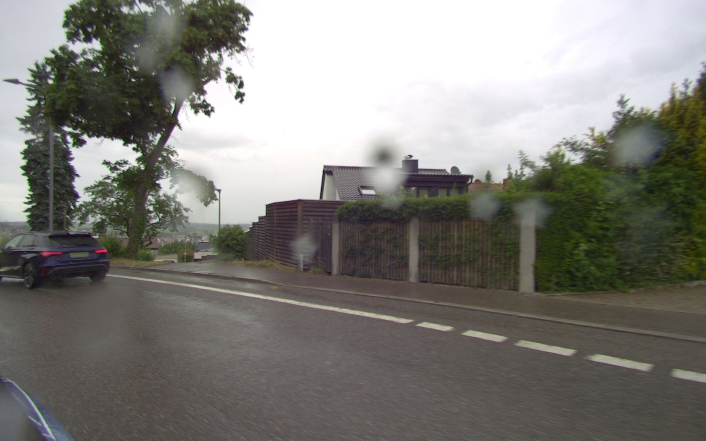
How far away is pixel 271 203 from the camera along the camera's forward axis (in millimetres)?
13776

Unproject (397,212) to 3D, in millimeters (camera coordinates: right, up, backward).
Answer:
(1054, 175, -9175)

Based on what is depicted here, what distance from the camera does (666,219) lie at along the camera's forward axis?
26.3 feet

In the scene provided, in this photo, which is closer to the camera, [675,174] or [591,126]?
[675,174]

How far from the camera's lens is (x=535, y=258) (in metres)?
7.30

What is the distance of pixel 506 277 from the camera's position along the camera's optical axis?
7748 mm

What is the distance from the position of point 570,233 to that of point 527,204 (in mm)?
996

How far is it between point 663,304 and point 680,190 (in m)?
3.67

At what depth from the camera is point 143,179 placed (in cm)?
1582

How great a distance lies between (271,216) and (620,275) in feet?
33.9

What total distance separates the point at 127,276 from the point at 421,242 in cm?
790

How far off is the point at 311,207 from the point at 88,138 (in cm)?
1035

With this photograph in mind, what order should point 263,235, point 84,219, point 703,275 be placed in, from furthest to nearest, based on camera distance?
point 84,219
point 263,235
point 703,275

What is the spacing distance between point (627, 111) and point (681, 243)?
10.6 ft

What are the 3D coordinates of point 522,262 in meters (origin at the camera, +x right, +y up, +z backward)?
(3.25, -0.79, -7.48)

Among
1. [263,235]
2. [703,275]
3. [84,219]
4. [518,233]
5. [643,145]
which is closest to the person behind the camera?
[518,233]

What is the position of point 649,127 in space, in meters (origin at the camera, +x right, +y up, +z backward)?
(6.42, 1.97, -8.53)

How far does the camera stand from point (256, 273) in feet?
35.6

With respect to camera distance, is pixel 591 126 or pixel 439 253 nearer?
pixel 439 253

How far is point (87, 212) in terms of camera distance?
87.3 ft

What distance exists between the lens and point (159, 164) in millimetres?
17849

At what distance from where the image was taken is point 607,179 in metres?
7.76

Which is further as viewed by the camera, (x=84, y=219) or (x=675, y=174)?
(x=84, y=219)
